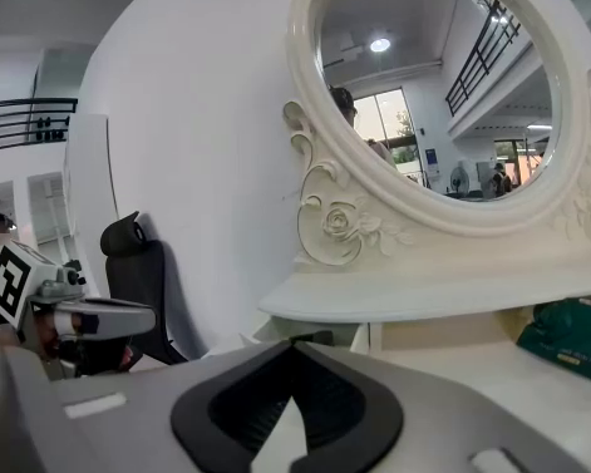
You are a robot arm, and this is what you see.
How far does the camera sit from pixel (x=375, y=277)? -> Roughly 29.6 centimeters from the viewpoint.
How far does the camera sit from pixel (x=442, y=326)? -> Roughly 24.4 centimeters from the viewpoint.
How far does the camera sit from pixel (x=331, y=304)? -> Roughly 24.5 centimeters from the viewpoint.
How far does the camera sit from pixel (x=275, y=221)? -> Roughly 42.7 centimeters from the viewpoint.
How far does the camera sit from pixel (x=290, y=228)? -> Roughly 41.2 centimeters from the viewpoint.
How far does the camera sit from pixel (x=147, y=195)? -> Roughly 68.2 centimeters from the viewpoint.
